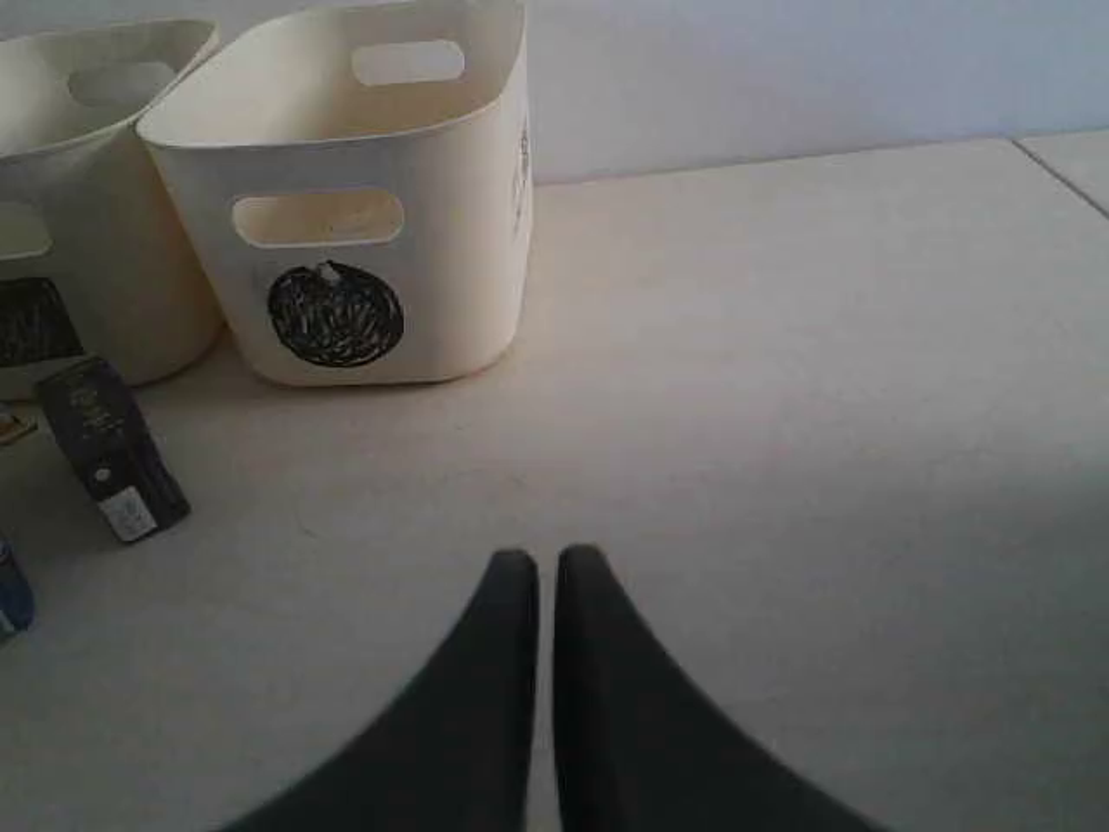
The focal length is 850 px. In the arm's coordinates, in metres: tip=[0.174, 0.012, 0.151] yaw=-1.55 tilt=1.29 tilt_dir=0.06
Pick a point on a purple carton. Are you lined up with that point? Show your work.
Purple carton: pixel (108, 449)
Spot straight below the gripper: below the picture
Gap right in the picture ≈ -0.204 m
Gap up in the picture ≈ 0.205 m
Picture right, in the arm's axes = (cos(yaw), sin(yaw)) = (cos(-1.55), sin(-1.55)) = (0.021, -1.000)
Picture up, in the arm's axes = (-sin(yaw), cos(yaw)) = (1.000, 0.021)
Move = gap right × picture right + gap up × picture up = -0.204 × (0.021, -1.000) + 0.205 × (1.000, 0.021) = (0.201, 0.208) m
Target = tip + move = (0.174, 0.012) + (0.201, 0.208) = (0.375, 0.220) m
Length of the move = √(0.201² + 0.208²) = 0.289 m
Lined up (within 0.02 m)? 0.289 ≥ 0.02, so no
